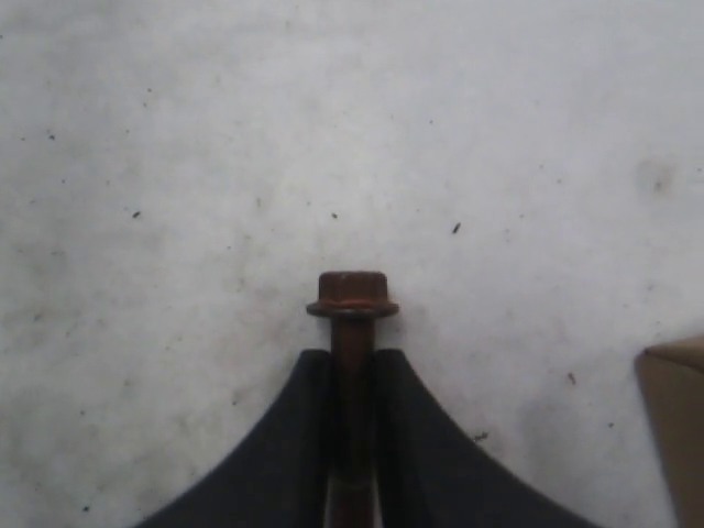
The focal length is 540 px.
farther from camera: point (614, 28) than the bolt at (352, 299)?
Yep
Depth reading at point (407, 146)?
13.2 centimetres
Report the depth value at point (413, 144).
13.2 centimetres
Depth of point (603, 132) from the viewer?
13.3 centimetres
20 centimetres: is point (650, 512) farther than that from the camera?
Nope
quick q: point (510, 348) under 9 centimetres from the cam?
Nope
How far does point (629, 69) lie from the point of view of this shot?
13.5 centimetres
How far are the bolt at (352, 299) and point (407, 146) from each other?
4.2 centimetres
